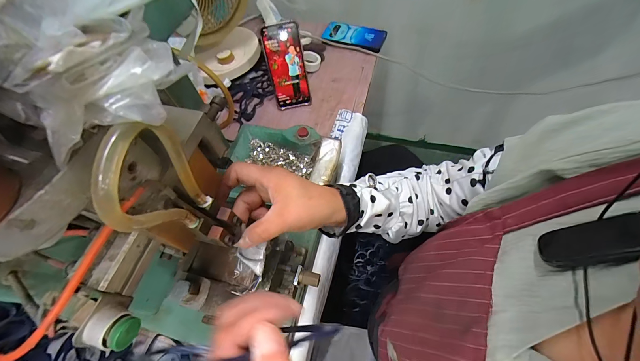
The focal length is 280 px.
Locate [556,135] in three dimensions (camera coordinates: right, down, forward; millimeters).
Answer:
(204, -39, 239)

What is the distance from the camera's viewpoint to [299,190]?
26.1 cm

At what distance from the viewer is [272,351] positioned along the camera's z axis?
153 millimetres

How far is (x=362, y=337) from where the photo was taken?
26.06 inches

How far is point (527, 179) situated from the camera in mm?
228

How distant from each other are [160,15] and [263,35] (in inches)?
12.15

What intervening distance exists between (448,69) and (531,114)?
0.404 m

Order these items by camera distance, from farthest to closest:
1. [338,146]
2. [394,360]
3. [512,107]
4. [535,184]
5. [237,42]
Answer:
[512,107] → [237,42] → [338,146] → [394,360] → [535,184]

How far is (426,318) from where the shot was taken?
0.878 feet

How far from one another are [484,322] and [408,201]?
0.146 m

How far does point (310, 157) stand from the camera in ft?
1.605

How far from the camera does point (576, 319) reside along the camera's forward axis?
170 millimetres

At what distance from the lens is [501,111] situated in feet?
3.628

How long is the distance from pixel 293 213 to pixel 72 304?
0.156 metres

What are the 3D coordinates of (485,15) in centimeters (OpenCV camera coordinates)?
(51.6, -51.3, 86.2)

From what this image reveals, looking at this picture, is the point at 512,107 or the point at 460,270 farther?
the point at 512,107

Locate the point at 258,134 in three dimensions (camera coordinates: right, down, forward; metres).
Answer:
(-0.114, -0.085, 0.514)

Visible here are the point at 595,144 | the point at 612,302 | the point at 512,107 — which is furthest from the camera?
the point at 512,107

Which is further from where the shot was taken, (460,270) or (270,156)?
(270,156)

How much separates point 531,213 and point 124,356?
21.23 inches

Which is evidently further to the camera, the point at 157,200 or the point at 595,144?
the point at 595,144

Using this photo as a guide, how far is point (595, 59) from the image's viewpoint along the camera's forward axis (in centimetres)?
82.8

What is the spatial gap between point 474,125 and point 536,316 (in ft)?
3.904
